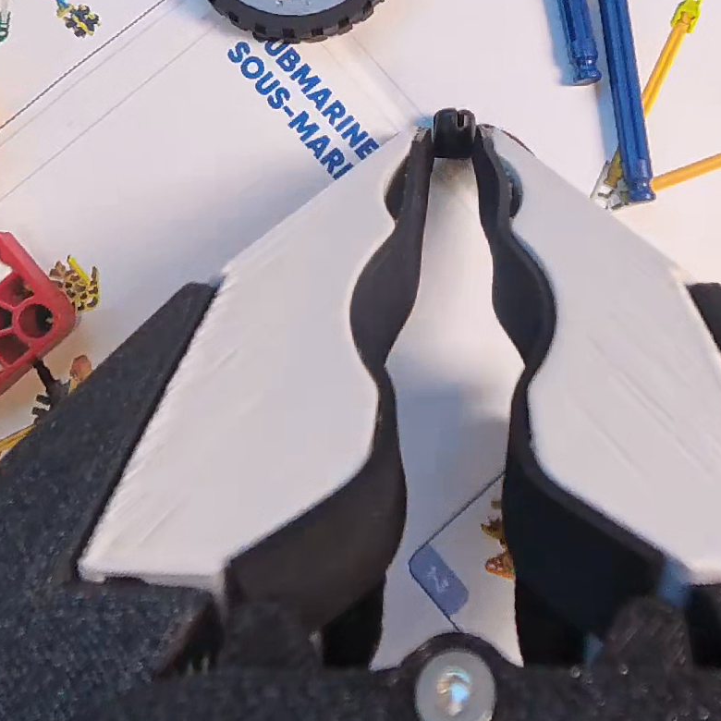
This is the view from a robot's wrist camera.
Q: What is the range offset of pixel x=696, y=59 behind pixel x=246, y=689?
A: 0.084 m
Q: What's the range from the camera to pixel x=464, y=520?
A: 0.158 m
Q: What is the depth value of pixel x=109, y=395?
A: 0.086 m
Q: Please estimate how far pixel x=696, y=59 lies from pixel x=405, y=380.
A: 0.093 m
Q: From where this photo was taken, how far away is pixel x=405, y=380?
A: 0.156 m
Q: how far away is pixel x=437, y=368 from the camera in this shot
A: 0.155 m
